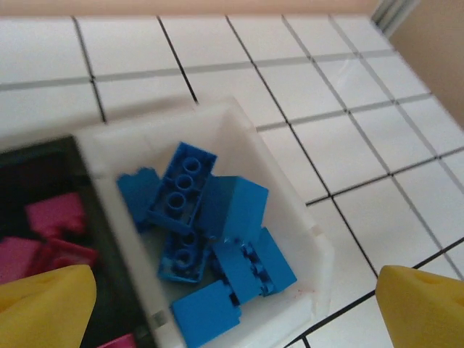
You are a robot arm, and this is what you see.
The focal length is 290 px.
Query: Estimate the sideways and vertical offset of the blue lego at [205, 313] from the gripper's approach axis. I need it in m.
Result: Move 0.019 meters left and 0.095 meters down.
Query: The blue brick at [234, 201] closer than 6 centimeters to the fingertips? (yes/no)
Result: No.
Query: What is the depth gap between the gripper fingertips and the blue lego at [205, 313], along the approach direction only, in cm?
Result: 6.1 centimeters or so.
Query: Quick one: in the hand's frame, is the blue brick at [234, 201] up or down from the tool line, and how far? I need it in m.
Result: It's 0.026 meters down in the gripper's frame.
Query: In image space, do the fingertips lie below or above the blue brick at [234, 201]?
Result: In the camera image, the fingertips are below the blue brick at [234, 201].
